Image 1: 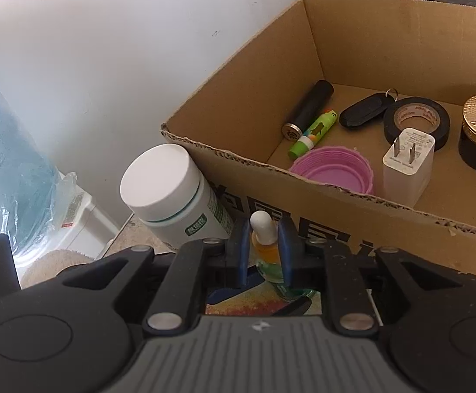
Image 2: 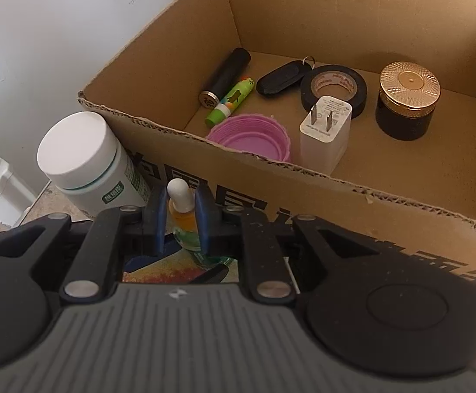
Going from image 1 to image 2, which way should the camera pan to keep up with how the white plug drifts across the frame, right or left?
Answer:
Left
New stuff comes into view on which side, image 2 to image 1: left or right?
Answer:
Left
